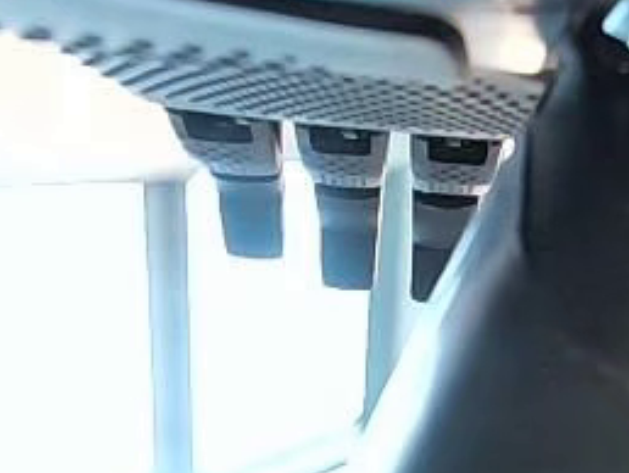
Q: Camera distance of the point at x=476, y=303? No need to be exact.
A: 7 cm.
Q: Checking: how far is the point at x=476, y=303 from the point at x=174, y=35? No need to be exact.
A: 4 cm.
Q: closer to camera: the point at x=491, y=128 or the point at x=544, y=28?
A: The point at x=544, y=28.
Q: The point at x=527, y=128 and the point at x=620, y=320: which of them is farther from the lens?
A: The point at x=527, y=128.
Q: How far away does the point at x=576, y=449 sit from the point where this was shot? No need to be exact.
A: 6 cm.
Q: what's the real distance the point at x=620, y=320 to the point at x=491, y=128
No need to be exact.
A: 4 cm.
